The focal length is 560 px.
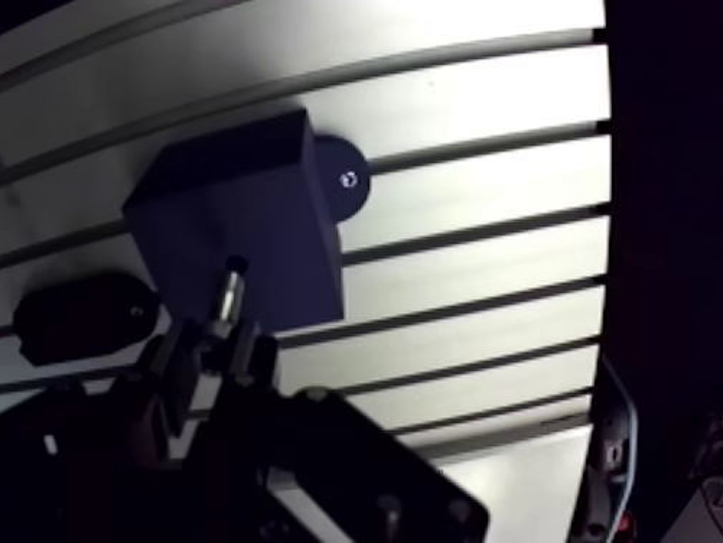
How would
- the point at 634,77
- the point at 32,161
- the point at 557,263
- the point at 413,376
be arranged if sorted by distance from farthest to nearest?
the point at 634,77 → the point at 413,376 → the point at 557,263 → the point at 32,161

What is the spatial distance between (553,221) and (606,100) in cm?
7.7

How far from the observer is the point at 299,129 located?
231mm

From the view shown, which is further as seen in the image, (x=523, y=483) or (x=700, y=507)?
(x=700, y=507)

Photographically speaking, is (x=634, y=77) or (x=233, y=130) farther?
(x=634, y=77)

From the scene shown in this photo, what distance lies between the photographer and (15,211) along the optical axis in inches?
10.64

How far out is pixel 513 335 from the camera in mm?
344

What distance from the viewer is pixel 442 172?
28.1 centimetres

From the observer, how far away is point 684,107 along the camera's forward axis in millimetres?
1225

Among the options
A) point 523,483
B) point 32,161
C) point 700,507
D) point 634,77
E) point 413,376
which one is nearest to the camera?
point 32,161

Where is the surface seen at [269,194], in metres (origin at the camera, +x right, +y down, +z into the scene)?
(-0.034, -0.029, 0.204)

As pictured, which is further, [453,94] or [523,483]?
[523,483]

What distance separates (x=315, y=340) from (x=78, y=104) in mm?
194

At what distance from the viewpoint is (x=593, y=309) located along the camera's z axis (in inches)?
13.28

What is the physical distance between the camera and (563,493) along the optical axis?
433 millimetres

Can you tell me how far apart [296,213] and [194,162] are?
5.6 centimetres

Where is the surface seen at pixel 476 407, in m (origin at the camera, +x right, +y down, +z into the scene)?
(0.083, 0.096, 0.378)

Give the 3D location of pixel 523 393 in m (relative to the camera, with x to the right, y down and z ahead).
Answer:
(0.115, 0.085, 0.374)

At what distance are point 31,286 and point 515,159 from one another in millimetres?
295

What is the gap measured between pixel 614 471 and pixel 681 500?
7.196ft

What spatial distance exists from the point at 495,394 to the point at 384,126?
208 mm

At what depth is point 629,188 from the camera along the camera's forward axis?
4.403 ft

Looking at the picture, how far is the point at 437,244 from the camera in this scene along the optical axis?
30.7cm
